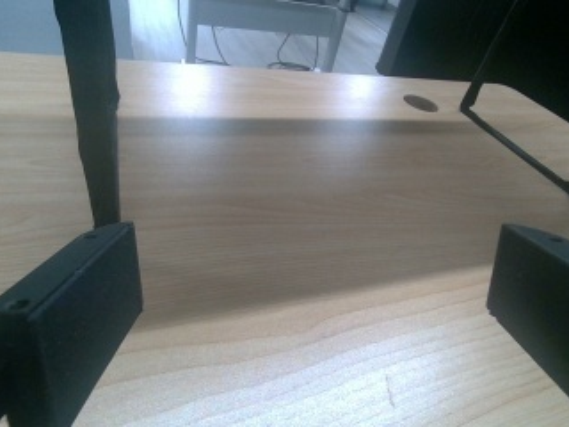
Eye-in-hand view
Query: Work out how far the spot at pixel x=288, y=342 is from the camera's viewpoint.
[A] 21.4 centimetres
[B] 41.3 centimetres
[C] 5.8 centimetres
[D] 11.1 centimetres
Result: A
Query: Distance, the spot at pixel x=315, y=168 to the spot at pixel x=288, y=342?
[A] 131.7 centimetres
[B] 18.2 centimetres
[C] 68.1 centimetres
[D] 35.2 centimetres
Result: B
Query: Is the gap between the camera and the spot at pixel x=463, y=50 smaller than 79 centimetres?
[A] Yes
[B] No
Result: B
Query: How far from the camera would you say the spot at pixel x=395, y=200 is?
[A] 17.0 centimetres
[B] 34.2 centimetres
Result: B
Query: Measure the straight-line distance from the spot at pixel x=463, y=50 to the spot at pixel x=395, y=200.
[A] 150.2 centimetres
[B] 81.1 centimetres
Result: A
